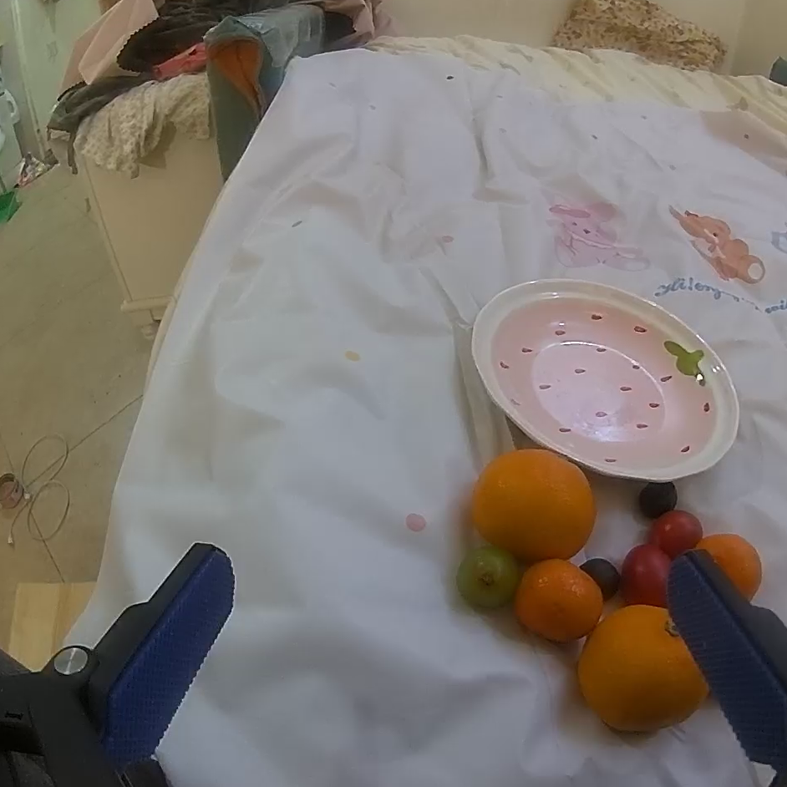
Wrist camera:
Input: Using clock directions with 12 straight ahead, is the pink plate at (601, 374) nearer 3 o'clock or 9 o'clock for someone behind the camera facing the same way?
Options: 3 o'clock | 9 o'clock
Output: 3 o'clock
Input: The large orange at (530, 499) lands on which side, right or left, if the image is flipped top-to-bottom?
Options: left | right
Output: right
